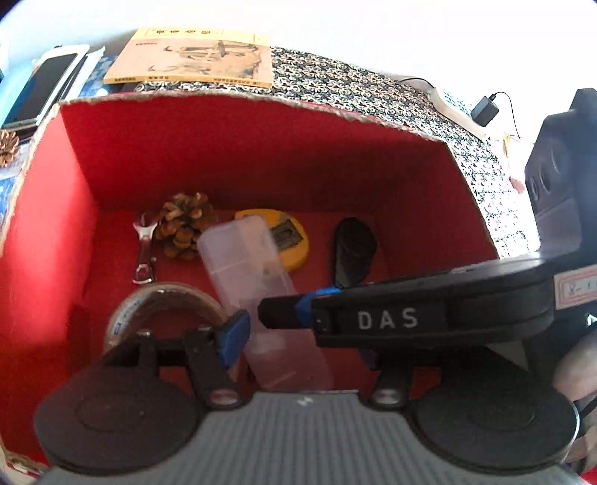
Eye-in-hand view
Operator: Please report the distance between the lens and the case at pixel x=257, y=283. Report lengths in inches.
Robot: 7.1
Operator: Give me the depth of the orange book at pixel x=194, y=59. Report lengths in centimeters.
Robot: 31.1
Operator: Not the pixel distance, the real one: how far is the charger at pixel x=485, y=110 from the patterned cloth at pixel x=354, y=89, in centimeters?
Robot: 31.3
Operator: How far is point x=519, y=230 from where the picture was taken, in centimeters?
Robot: 44.5
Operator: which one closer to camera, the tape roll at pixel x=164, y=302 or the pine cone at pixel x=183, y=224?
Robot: tape roll
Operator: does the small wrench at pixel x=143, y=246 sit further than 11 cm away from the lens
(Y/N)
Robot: Y
